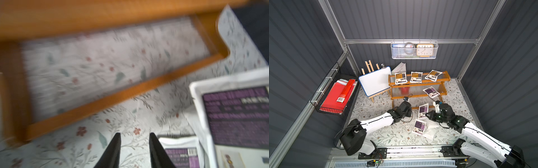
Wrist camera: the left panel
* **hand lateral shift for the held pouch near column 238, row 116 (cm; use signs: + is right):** 11.4
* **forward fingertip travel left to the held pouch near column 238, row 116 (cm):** 1.4
